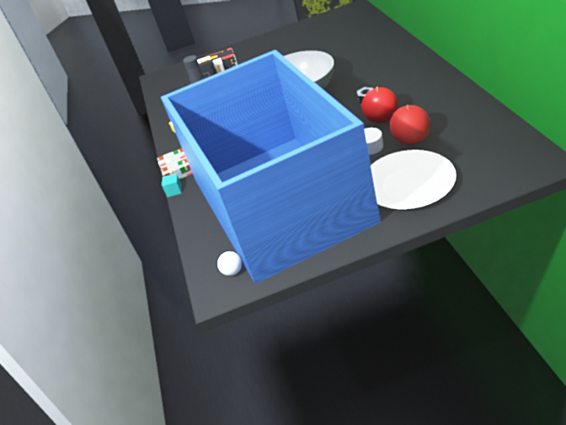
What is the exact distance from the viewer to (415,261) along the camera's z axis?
76.92 inches

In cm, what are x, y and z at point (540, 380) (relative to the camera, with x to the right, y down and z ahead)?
(67.5, 44.1, 153.8)

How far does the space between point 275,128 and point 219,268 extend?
408 mm

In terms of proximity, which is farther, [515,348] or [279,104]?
[515,348]

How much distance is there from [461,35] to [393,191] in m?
0.469

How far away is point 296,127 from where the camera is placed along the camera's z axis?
1.329 m

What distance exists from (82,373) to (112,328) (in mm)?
342

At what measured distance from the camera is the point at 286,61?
119.7 cm

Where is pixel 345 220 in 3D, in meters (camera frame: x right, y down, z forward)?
(0.113, 0.014, 1.064)

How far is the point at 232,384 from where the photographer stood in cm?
176.4

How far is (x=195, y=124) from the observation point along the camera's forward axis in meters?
1.260

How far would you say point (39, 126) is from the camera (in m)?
1.590

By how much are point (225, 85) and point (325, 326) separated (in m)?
0.900

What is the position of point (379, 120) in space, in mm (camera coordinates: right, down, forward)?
(215, -206, 1318)

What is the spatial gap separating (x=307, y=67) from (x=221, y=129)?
403 mm

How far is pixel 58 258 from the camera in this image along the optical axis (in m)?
1.340

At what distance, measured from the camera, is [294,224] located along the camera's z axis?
3.350ft

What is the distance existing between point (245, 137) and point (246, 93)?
103 mm

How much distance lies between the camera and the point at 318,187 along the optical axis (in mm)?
999
